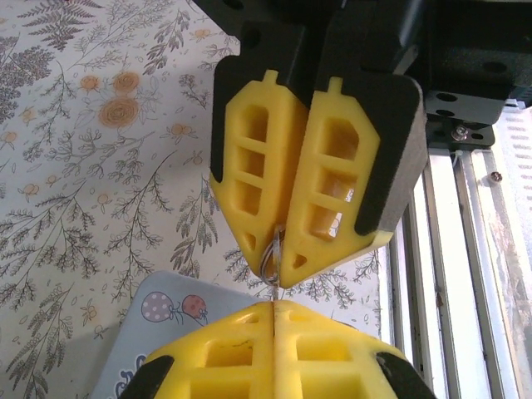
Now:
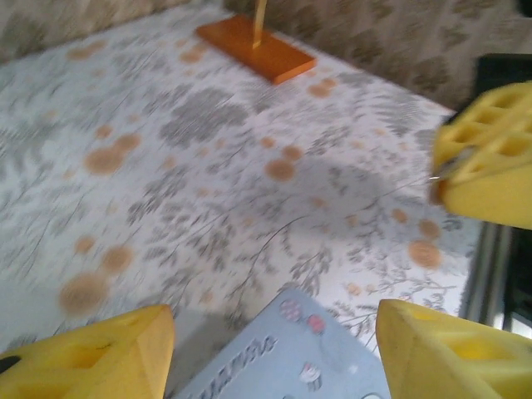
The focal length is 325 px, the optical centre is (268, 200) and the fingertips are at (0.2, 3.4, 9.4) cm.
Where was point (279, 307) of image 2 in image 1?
[141, 308]
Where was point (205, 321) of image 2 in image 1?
[100, 342]
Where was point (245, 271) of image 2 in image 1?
[124, 257]
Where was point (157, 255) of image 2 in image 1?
[6, 298]
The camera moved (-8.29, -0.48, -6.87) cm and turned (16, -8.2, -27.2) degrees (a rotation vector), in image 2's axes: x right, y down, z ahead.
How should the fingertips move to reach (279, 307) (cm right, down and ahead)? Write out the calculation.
Same point in image 1: (141, 308)
Lens distortion: small
Without the rotation = (141, 308) rotated by (-16, 8.2, 27.2) degrees = (122, 341)
Disparity in x = 122 - 279 = -157 px
Pixels from centre = 122 - 268 = -146 px
Depth = (focal length × move right - pixels from centre × move ahead) / disparity = (325 × (-8.29) - (-146) × (-6.87)) / (-157) = (-2694.25 - 1003.02) / (-157) = -3697.27 / (-157) = 23.5 cm
Right of the camera = (x - centre x) × depth / focal length = (279 - 268) × 23.5 / 325 = 0.8 cm
Down from the camera = (y - centre y) × depth / focal length = (307 - 200) × 23.5 / 325 = 7.7 cm
From the fingertips = (right, down, depth) - fingertips = (0.8, 7.7, 23.5) - (0.2, 3.4, 9.4) = (0.6, 4.3, 14.1) cm
Between the fingers? no
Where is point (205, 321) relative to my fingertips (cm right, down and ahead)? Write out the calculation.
Same point in image 1: (100, 342)
Lens distortion: small
Without the rotation = (100, 342) rotated by (-16, 8.2, 27.2) degrees = (67, 352)
Disparity in x = 67 - 205 = -138 px
Pixels from centre = 67 - 268 = -201 px
Depth = (focal length × move right - pixels from centre × move ahead) / disparity = (325 × (-8.29) - (-201) × (-6.87)) / (-138) = (-2694.25 - 1380.87) / (-138) = -4075.12 / (-138) = 29.5 cm
Right of the camera = (x - centre x) × depth / focal length = (205 - 268) × 29.5 / 325 = -5.7 cm
Down from the camera = (y - centre y) × depth / focal length = (321 - 200) × 29.5 / 325 = 11.0 cm
From the fingertips = (right, down, depth) - fingertips = (-5.7, 11.0, 29.5) - (0.2, 3.4, 9.4) = (-5.9, 7.6, 20.1) cm
Between the fingers? no
